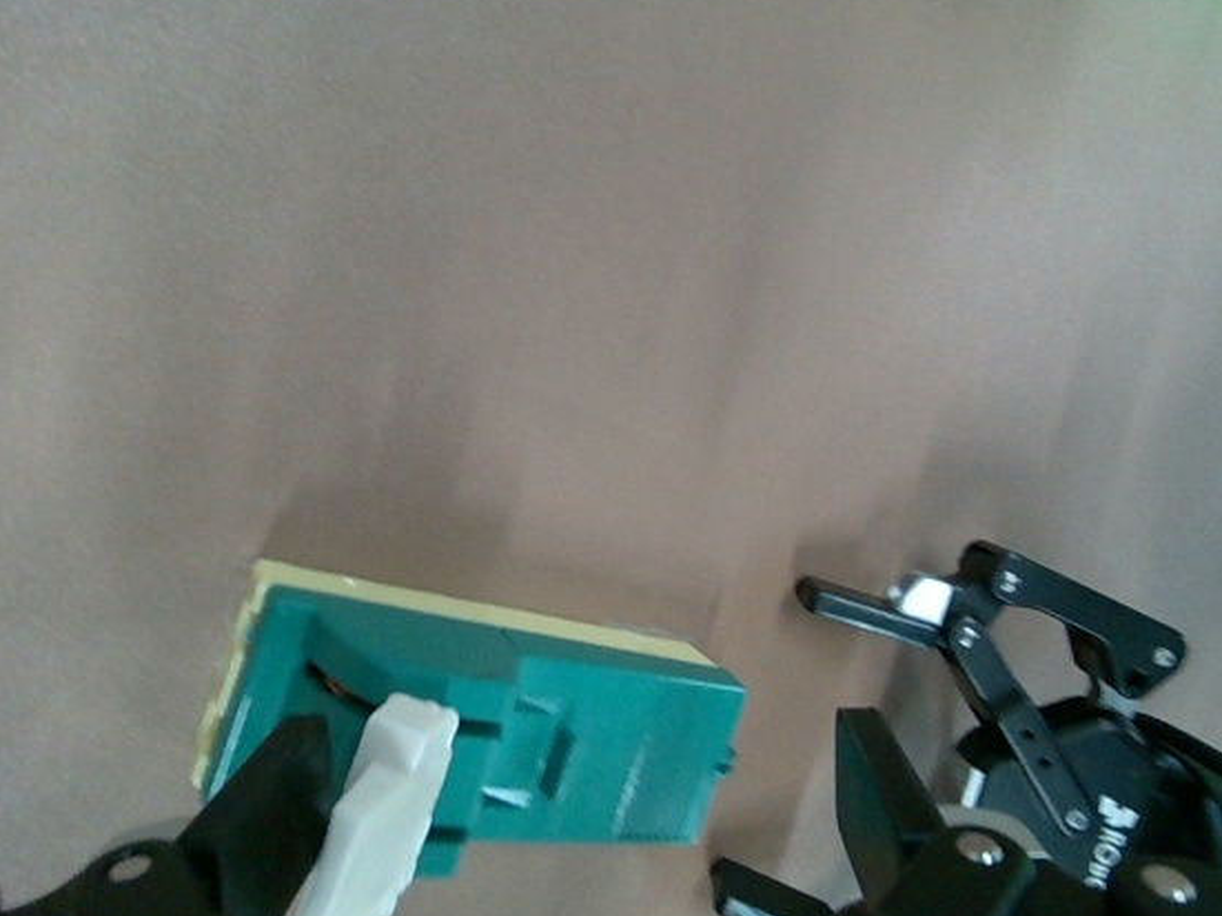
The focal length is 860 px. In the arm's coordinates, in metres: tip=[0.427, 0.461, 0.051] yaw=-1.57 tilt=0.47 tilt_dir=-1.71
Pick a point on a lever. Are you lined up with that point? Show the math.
Lever: at (382, 821)
Spot straight below the gripper: (542, 675)
Error right in the picture ~ -0.041 m
Error up in the picture ~ 0.002 m
Picture right, in the arm's axes = (cos(yaw), sin(yaw)) = (cos(-1.57), sin(-1.57)) = (0.001, -1.000)
Picture up, in the arm's axes = (-sin(yaw), cos(yaw)) = (1.000, 0.001)
Move = error right * picture right + error up * picture up = -0.041 * (0.001, -1.000) + 0.002 * (1.000, 0.001) = (0.002, 0.041) m
Goal = tip + move = (0.427, 0.461) + (0.002, 0.041) = (0.429, 0.502) m
Distance to move = sqrt(0.002**2 + 0.041**2) = 0.041 m
Lined up (within 0.02 m)? 0.041 >= 0.02, so no
